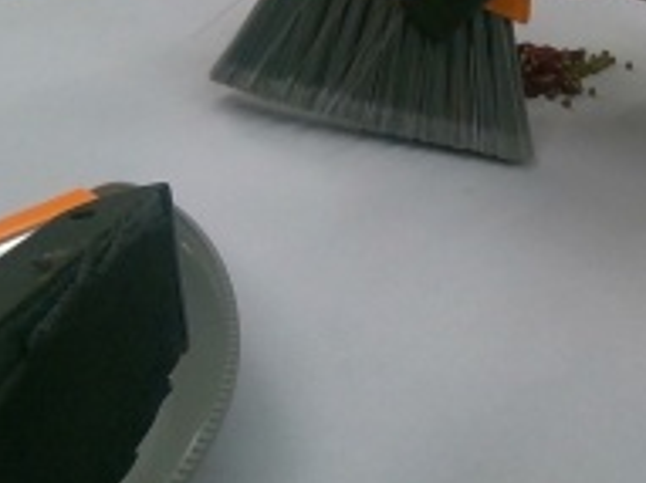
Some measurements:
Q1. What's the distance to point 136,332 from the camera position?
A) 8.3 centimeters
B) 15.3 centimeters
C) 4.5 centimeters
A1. A)

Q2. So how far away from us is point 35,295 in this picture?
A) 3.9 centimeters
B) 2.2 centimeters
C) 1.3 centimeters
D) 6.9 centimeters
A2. D)

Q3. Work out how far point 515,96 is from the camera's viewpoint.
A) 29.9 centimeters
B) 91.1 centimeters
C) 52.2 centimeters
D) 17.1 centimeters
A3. A)

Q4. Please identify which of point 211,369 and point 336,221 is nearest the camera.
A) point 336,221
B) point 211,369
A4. B)

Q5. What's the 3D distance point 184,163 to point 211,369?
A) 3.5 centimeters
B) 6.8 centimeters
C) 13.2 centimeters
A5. C)

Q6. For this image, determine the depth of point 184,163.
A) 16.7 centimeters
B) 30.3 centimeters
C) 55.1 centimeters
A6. B)

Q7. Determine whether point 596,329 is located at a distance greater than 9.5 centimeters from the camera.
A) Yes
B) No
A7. A)

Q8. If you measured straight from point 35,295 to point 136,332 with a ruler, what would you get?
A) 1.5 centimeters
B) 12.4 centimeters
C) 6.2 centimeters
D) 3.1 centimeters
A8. A)

